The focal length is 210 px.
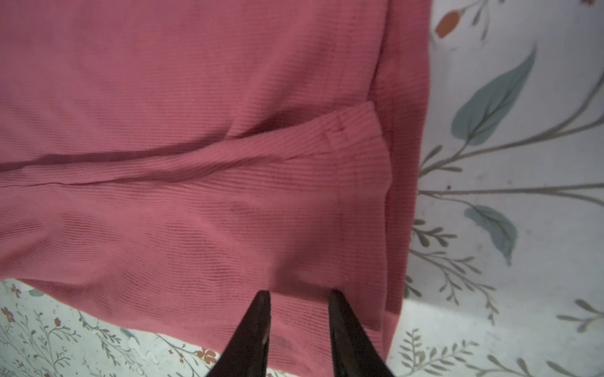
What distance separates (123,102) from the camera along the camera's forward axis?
10.2 centimetres

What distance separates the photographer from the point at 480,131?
0.256 feet

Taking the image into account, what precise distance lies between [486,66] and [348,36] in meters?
0.049

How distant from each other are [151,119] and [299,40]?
0.078m

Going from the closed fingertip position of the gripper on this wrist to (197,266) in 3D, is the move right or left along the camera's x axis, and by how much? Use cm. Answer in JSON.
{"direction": "left", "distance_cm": 5.4}

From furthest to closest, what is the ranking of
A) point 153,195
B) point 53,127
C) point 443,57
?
point 53,127
point 153,195
point 443,57

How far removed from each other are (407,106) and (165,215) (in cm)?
11.8

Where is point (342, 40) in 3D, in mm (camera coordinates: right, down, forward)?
(15, -48, 75)

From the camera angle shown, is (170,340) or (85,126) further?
(170,340)

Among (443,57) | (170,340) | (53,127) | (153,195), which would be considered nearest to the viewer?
(443,57)

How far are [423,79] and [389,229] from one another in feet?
0.184

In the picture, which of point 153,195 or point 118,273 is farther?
point 118,273

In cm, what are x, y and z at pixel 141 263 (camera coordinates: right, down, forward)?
(-9.3, 4.4, 12.3)

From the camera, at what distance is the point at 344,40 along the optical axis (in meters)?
0.075

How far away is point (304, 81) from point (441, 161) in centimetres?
6.1

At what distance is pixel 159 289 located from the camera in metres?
0.124

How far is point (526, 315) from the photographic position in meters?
0.088

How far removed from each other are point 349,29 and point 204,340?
172 mm

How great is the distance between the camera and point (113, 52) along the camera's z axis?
0.318 feet

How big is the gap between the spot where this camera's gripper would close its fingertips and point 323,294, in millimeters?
13

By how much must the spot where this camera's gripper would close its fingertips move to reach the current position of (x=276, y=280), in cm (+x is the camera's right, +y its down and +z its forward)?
(-1.1, -0.5, 1.1)

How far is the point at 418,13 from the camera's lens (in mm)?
73

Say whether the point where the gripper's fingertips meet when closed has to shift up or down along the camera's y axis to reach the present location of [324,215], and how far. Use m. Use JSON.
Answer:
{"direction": "up", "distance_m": 0.038}

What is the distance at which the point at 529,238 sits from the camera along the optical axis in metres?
0.082

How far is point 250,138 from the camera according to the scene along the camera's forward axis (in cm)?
8.3

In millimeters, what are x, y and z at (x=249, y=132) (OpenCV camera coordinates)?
(-21, -19, 86)

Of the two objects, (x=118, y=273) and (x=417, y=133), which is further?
(x=118, y=273)
